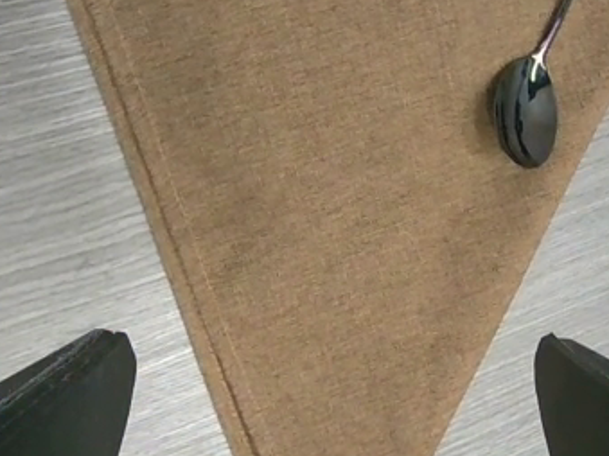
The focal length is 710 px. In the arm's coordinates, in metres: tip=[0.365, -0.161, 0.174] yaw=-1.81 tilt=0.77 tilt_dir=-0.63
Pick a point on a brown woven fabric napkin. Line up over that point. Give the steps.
Brown woven fabric napkin: pixel (300, 0)
Going straight down, the gripper lands at: (205, 240)
Error right in the image: about 0.040 m
Error up in the image: about 0.097 m
Image right, in the arm's axes = (cos(yaw), sin(yaw)) = (cos(-1.81), sin(-1.81)) = (-0.237, -0.972)
Image up, in the arm's axes = (-sin(yaw), cos(yaw)) = (0.972, -0.237)
Move = error right * image right + error up * image up = 0.040 * (-0.237, -0.972) + 0.097 * (0.972, -0.237) = (0.085, -0.062) m
Target = tip + move = (0.365, -0.161) + (0.085, -0.062) = (0.450, -0.223) m
Length of the move = sqrt(0.085^2 + (-0.062)^2) = 0.105 m
Already lined up (within 0.02 m)? 0.105 >= 0.02, so no
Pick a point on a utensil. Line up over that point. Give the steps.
Utensil: pixel (523, 90)
Going straight down, the gripper lands at: (205, 240)
Error right in the image: about 0.141 m
Error up in the image: about 0.064 m
Image right, in the arm's axes = (cos(yaw), sin(yaw)) = (cos(-1.81), sin(-1.81)) = (-0.237, -0.972)
Image up, in the arm's axes = (-sin(yaw), cos(yaw)) = (0.972, -0.237)
Move = error right * image right + error up * image up = 0.141 * (-0.237, -0.972) + 0.064 * (0.972, -0.237) = (0.029, -0.152) m
Target = tip + move = (0.365, -0.161) + (0.029, -0.152) = (0.394, -0.313) m
Length of the move = sqrt(0.029^2 + (-0.152)^2) = 0.155 m
Already lined up (within 0.02 m)? 0.155 >= 0.02, so no
